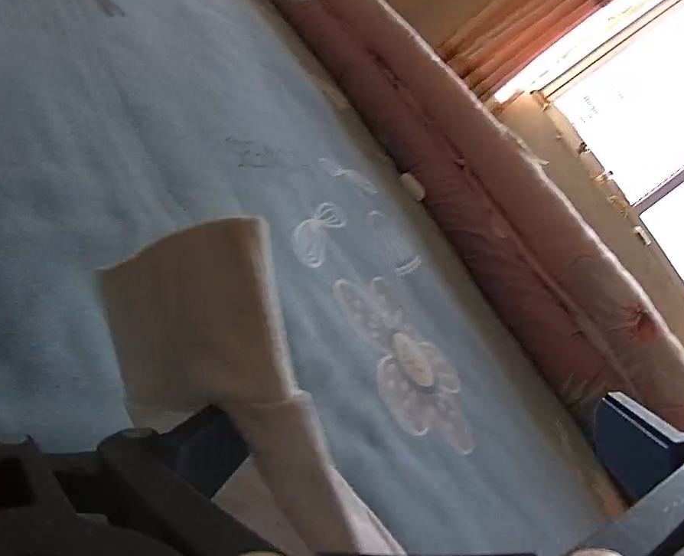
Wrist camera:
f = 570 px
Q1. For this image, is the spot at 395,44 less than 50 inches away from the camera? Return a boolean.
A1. True

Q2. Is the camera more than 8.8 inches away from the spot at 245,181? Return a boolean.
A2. True

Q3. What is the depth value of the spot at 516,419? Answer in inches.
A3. 23.2 inches

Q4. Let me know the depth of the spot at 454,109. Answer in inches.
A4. 37.0 inches

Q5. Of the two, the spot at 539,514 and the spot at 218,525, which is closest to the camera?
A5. The spot at 218,525

